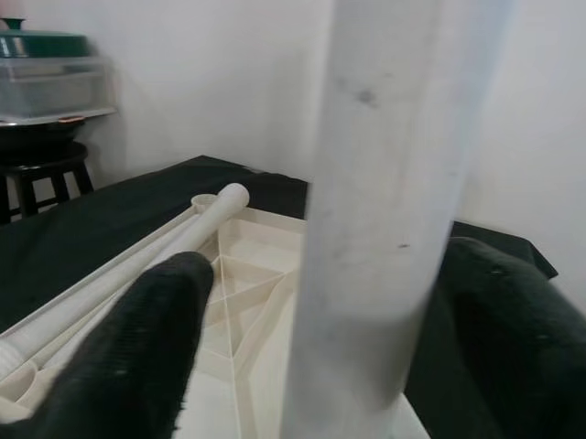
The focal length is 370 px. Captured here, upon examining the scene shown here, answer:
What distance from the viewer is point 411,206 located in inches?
2.73

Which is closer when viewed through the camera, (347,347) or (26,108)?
(347,347)

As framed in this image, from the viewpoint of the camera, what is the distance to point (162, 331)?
0.225ft

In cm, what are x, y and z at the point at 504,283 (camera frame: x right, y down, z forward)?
(4.0, 1.2, 7.2)

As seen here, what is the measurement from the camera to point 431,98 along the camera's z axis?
6.3 centimetres

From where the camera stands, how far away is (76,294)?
1.405ft

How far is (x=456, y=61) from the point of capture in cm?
6.1

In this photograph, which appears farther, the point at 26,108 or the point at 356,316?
the point at 26,108

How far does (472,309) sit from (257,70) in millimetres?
839

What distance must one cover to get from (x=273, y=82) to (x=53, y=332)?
648mm

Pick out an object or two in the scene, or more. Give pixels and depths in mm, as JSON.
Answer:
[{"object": "lidded container", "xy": [45, 73], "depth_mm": 816}, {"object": "leg", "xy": [385, 229], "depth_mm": 71}]

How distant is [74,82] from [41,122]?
0.131 meters

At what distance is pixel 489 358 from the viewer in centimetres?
7.1

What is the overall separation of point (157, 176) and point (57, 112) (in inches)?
12.91

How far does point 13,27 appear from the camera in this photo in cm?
84.5

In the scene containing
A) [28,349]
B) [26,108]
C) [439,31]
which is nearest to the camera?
[439,31]

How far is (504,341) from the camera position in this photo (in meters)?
0.068

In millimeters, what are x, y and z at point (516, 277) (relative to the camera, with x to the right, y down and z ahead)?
(42, 11, 72)
